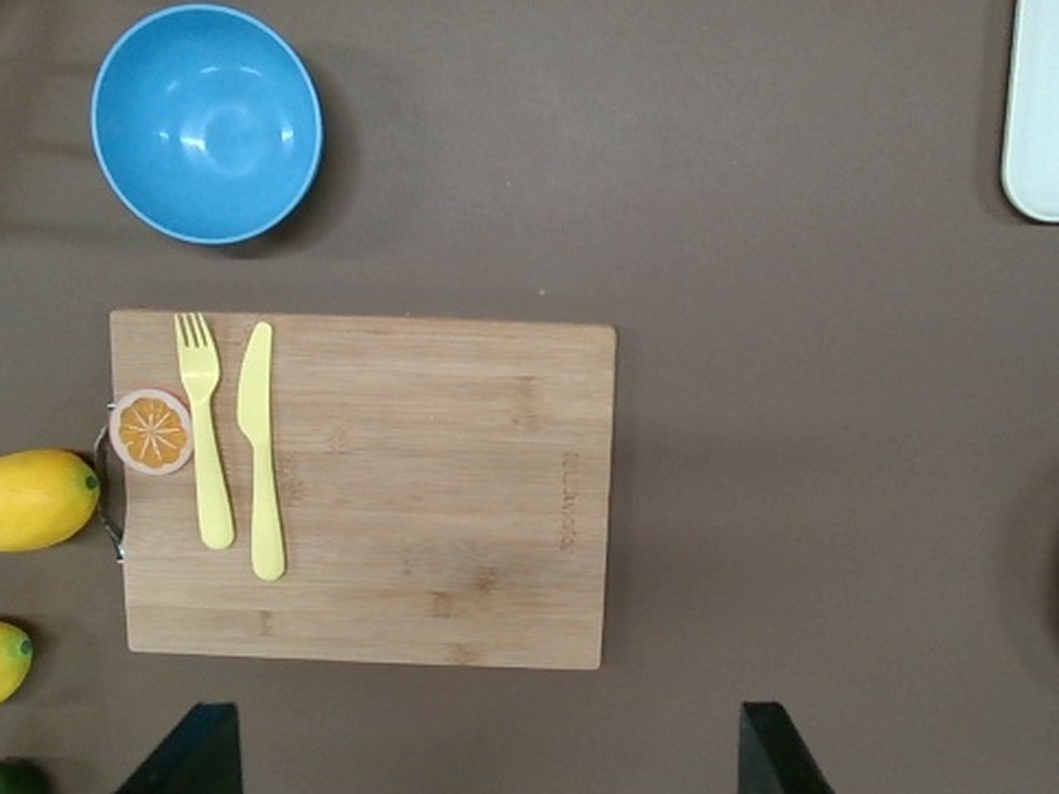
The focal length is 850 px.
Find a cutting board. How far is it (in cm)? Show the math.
Pixel: (443, 445)
Edges: (125, 479), (606, 498)
Apparent size = √((606 − 125)² + (498 − 479)²) = 481 px
Actual size ≈ 32.1 cm
Depth = focal length × actual size ÷ apparent size = 850 × 32.1 ÷ 481 = 56.7 cm
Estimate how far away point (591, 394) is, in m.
0.553
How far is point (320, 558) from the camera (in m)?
0.573
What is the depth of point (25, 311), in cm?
56.0
